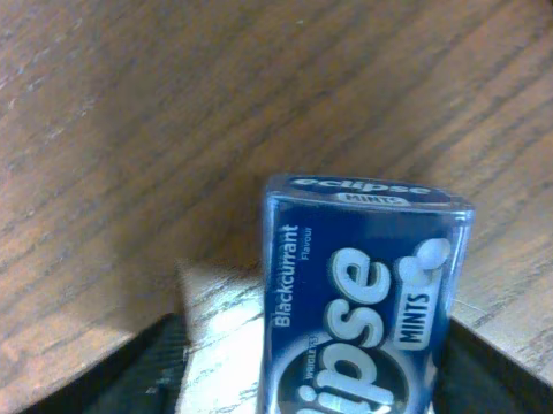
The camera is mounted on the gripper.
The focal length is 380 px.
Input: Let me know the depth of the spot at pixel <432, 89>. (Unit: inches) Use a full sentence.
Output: Seen from the camera, the spot at pixel <432, 89> lies at a depth of 3.2 in.
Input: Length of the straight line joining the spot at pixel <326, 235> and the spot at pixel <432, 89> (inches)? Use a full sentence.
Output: In the real scene, the spot at pixel <326, 235> and the spot at pixel <432, 89> are separated by 1.7 in, point to point.
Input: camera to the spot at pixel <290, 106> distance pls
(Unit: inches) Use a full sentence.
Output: Measured from the camera, the spot at pixel <290, 106> is 3.3 in away.
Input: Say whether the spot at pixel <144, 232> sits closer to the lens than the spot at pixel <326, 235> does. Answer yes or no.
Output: no
